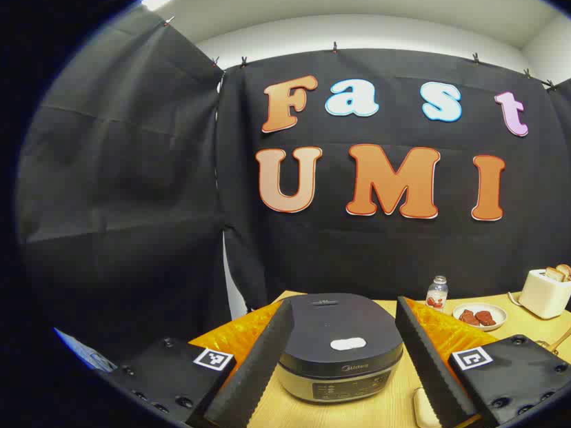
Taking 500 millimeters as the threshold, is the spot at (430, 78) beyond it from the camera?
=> Yes.
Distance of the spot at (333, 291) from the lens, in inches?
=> About 36.1 inches.
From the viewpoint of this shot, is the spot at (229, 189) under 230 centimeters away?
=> Yes.
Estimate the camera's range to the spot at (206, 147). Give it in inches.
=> About 41.9 inches.
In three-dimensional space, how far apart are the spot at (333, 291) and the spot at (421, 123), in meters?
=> About 0.916 meters.
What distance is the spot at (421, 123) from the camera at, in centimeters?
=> About 69.6 centimeters.
